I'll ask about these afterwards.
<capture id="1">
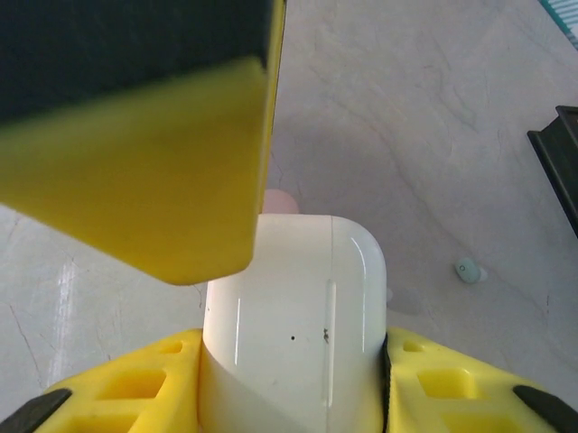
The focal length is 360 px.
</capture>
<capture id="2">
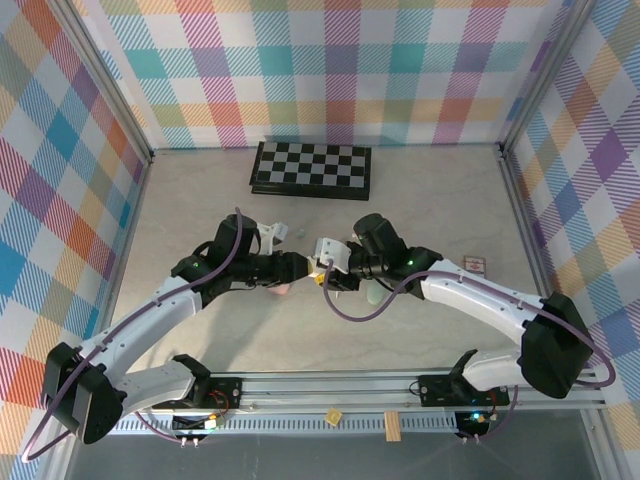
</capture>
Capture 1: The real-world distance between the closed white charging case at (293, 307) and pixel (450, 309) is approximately 25.4 cm.
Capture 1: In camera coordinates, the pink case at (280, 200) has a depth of 28.1 cm.
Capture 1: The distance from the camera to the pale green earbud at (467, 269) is 29.4 cm.
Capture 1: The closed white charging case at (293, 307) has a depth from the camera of 7.9 cm.
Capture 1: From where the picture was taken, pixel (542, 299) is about 30.7 cm away.
